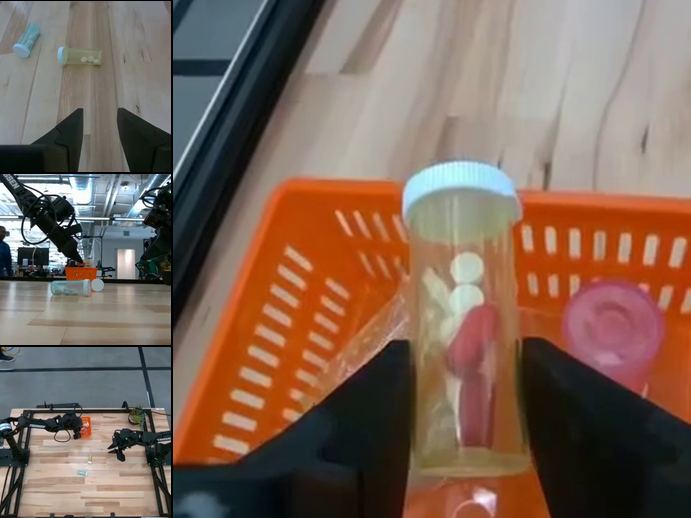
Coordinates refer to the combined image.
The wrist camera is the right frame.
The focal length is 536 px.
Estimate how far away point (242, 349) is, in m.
0.164
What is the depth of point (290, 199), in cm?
17.4
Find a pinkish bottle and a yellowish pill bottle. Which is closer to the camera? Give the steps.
Pinkish bottle: pixel (615, 322), depth ≈ 12.1 cm
Yellowish pill bottle: pixel (464, 299), depth ≈ 9.8 cm
Compare the depths: 9.8 < 12.1
Answer: yellowish pill bottle
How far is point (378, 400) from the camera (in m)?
0.077
